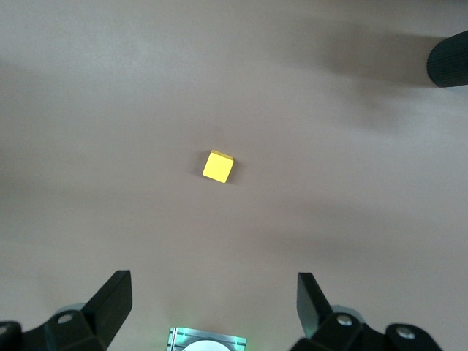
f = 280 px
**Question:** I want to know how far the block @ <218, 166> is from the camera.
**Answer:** The block @ <218, 166> sits about 0.569 m away.

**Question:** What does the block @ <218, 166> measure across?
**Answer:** Just about 0.053 m.

